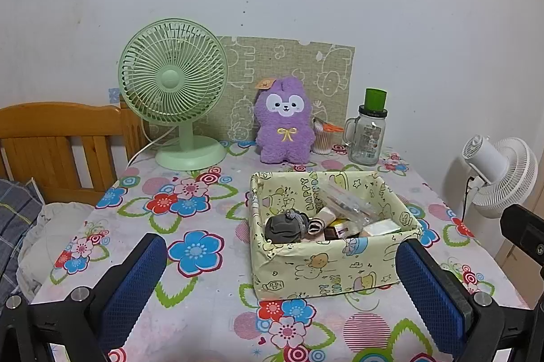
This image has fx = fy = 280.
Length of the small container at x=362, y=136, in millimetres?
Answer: 189 millimetres
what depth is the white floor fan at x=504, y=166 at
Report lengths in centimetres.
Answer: 65.5 centimetres
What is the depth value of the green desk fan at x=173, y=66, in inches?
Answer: 17.6 inches
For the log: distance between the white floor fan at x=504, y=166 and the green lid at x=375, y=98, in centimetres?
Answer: 51.5 centimetres
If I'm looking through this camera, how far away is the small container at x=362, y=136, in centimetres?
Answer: 64.8 centimetres
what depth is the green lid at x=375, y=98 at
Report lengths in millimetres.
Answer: 607 millimetres
